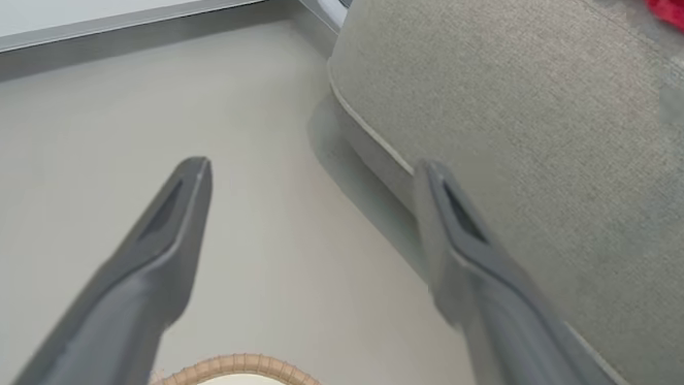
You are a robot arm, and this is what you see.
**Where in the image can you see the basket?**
<234, 365>

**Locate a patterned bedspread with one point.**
Patterned bedspread not found.

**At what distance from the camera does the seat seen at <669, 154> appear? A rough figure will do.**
35cm.

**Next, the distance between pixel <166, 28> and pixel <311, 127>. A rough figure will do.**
27cm.

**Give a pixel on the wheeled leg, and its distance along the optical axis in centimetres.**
Wheeled leg not found.

